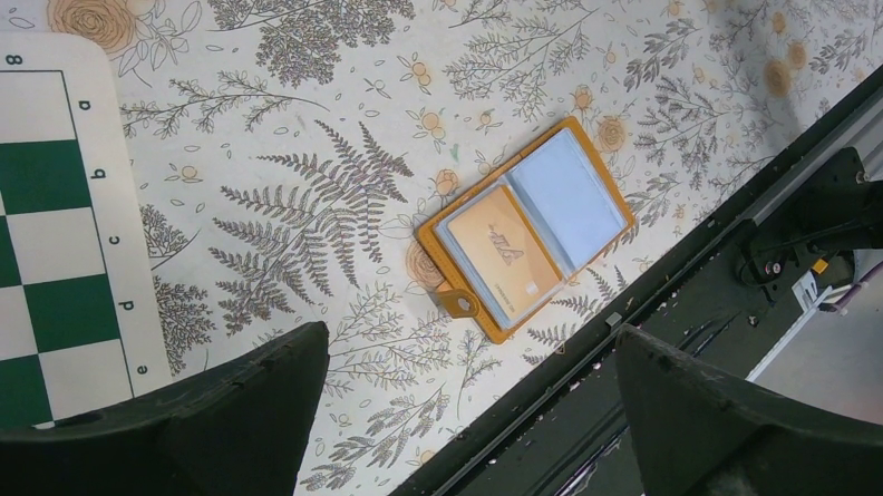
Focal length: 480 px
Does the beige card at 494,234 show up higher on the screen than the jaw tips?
yes
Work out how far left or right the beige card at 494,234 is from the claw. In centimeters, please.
right by 1.6 cm
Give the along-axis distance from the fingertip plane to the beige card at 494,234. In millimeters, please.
around 159 mm
